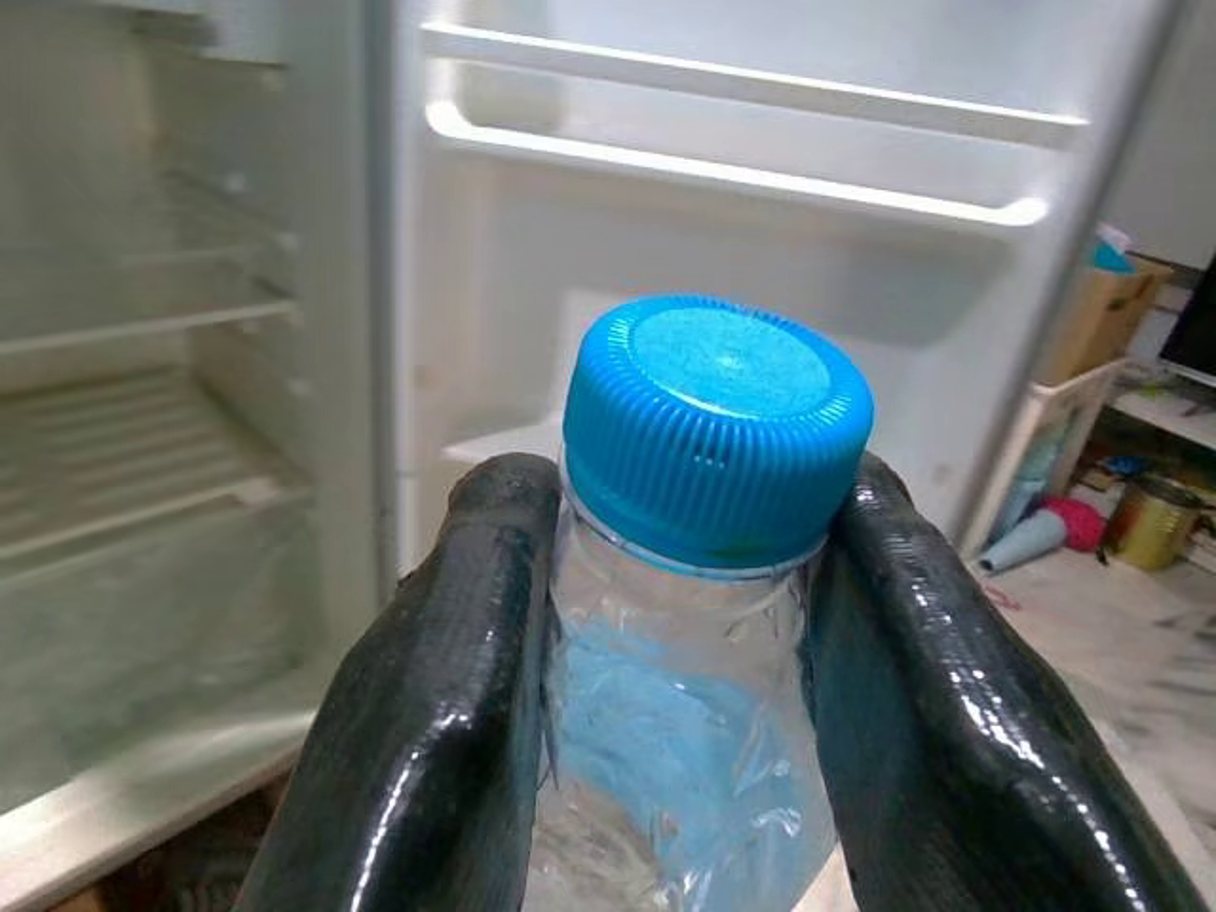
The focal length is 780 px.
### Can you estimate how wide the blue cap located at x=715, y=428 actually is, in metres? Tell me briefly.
The breadth of the blue cap located at x=715, y=428 is about 0.029 m.

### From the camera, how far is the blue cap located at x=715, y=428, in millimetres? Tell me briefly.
Along the camera's viewing axis, the blue cap located at x=715, y=428 is 69 mm out.

